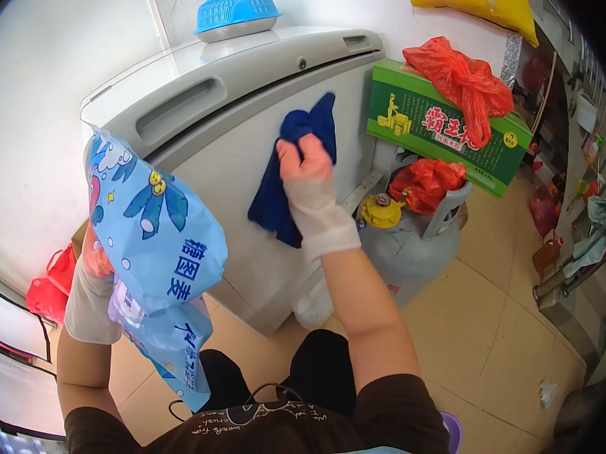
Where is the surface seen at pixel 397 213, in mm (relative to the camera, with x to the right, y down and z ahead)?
(189, -27, 438)

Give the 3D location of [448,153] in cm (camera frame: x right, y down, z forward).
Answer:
(30.1, -15.0, 39.3)

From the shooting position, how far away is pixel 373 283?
1.004 ft

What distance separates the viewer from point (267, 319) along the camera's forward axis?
73.8 cm

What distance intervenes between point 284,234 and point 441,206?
31.2cm

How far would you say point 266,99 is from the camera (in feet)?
0.846

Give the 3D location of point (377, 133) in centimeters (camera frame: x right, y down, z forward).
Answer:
(17.1, -21.1, 47.8)

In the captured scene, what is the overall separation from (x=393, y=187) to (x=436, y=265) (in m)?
0.222

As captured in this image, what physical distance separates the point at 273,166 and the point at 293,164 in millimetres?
34

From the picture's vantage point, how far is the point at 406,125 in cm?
41.8

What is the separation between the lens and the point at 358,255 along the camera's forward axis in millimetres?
323

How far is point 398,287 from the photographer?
0.589 meters

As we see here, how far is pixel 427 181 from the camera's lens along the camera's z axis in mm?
444

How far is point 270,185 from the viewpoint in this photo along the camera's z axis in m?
0.330

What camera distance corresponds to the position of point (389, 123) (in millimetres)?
439

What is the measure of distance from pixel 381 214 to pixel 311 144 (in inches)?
8.32

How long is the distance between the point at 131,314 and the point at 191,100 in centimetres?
23.8
